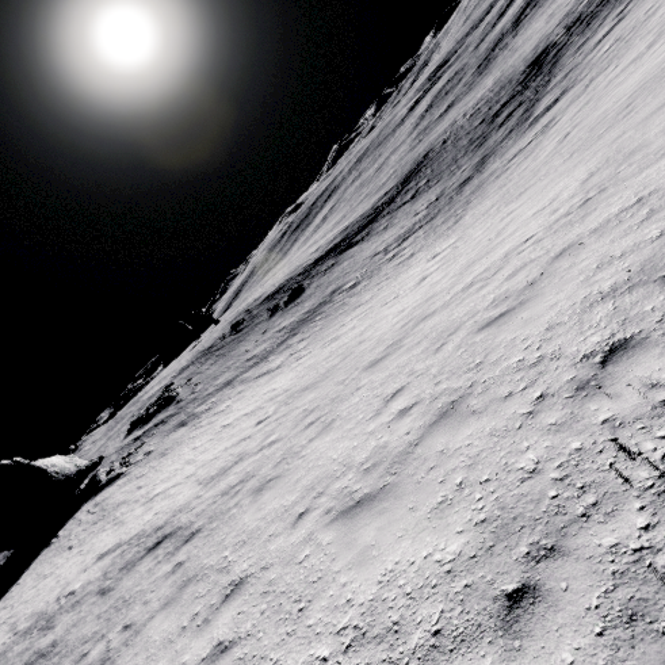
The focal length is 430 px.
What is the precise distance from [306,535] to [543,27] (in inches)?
2066

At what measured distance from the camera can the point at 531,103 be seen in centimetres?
3063

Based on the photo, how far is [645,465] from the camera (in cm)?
348

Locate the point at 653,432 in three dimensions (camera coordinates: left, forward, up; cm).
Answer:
(-258, 367, -81)

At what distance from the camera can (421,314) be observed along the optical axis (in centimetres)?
1241

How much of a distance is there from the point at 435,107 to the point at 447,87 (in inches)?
254

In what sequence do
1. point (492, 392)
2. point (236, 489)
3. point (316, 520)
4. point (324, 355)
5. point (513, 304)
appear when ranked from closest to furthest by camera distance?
1. point (492, 392)
2. point (316, 520)
3. point (513, 304)
4. point (236, 489)
5. point (324, 355)

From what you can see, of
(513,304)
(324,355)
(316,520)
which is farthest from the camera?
(324,355)

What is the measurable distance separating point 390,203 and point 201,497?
36.9m

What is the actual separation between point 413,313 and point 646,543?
10.5 m

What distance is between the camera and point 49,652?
9952mm

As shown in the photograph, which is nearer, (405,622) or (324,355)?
(405,622)

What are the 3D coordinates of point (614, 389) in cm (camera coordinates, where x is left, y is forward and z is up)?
(-269, 434, -54)

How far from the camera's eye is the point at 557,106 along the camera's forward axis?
25666mm

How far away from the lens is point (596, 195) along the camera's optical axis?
967 cm

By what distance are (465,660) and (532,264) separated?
7.51m

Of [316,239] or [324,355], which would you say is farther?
[316,239]

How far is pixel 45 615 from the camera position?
12733 mm

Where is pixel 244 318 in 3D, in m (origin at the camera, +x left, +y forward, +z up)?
(9.64, 46.16, 1.47)

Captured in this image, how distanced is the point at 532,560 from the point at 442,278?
12289mm

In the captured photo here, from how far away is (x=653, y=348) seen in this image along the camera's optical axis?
445 cm

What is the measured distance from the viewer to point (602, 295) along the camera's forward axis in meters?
5.89
